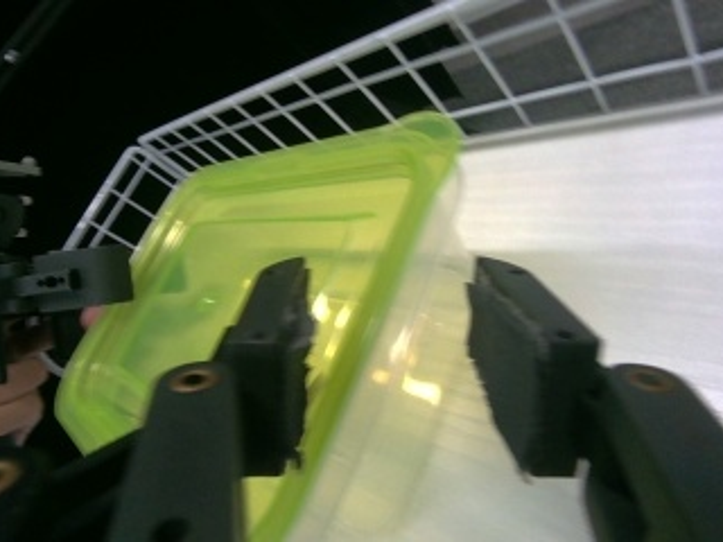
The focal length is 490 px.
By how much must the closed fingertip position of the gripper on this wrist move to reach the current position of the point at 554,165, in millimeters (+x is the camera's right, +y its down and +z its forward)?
(53, -39, 39)

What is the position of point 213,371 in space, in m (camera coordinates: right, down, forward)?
(-0.023, 0.015, 0.074)

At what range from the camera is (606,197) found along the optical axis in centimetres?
13.5

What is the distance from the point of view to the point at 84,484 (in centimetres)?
6.0

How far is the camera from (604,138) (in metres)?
0.145

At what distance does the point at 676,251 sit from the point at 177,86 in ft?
3.992

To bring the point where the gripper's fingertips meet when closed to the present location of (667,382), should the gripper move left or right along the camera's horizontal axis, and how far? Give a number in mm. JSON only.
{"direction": "right", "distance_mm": 37}

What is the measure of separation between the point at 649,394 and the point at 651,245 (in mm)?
67

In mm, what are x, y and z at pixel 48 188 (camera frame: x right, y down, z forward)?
(-651, -172, 999)

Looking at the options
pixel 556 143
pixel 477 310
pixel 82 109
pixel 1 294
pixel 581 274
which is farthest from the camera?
pixel 82 109

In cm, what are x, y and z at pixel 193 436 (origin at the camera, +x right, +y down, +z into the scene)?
(-2.1, 2.1, 6.1)

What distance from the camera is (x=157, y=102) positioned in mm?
1115

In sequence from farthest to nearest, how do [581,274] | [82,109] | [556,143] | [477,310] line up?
[82,109], [556,143], [581,274], [477,310]

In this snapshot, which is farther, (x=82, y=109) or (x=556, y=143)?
(x=82, y=109)

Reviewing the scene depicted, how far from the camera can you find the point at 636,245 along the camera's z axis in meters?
0.123

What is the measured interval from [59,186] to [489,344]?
3.769ft

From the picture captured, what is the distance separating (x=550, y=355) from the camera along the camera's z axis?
0.071 meters

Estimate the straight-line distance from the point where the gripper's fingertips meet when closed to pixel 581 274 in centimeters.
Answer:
5.3

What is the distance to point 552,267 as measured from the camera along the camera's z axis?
0.134m

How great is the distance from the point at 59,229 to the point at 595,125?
3.702ft

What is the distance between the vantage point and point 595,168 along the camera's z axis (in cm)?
14.2

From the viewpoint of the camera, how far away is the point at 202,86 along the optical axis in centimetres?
117.2

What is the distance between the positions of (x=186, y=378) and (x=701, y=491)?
66mm

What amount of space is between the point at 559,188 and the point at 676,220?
33 mm

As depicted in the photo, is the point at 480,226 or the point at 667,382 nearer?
the point at 667,382

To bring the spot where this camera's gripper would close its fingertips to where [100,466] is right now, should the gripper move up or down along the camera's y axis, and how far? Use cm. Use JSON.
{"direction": "down", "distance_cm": 1.9}

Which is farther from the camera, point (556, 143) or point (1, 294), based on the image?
point (1, 294)
